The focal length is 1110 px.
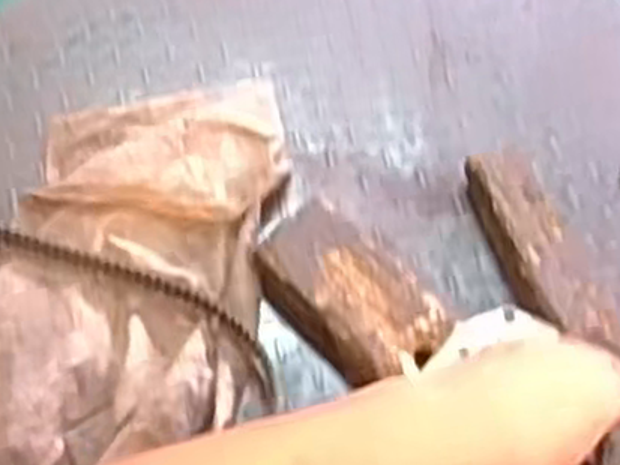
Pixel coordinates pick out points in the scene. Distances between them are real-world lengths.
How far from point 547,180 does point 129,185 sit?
1.325 feet

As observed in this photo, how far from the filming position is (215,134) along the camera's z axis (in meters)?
1.062

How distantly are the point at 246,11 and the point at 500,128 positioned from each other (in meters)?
0.287

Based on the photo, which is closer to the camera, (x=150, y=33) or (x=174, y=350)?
(x=174, y=350)

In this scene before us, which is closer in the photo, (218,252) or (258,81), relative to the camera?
(218,252)

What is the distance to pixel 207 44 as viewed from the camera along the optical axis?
1.138 meters

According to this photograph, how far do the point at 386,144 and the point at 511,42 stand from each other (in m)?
0.184

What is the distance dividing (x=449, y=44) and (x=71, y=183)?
422 mm

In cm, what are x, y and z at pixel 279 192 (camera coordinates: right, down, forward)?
(-2.9, -3.8, 104.9)

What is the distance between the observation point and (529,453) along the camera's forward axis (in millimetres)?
519

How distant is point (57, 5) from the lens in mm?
1126

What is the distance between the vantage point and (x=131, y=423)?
0.893 metres

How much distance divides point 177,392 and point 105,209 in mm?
191

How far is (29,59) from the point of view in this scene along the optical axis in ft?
3.616

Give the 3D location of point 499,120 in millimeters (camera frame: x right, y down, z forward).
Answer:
(188, -112, 1125)

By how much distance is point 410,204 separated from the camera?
107.0 centimetres

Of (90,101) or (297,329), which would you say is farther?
(90,101)

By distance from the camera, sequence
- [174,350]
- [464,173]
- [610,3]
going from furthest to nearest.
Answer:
1. [610,3]
2. [464,173]
3. [174,350]

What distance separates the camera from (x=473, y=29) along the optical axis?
1.168 metres

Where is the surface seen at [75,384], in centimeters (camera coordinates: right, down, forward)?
(-19.3, 12.6, 91.2)

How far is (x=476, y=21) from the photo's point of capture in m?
1.172

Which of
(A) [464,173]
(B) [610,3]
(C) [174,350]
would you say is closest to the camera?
(C) [174,350]

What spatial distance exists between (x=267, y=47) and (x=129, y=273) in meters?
0.300
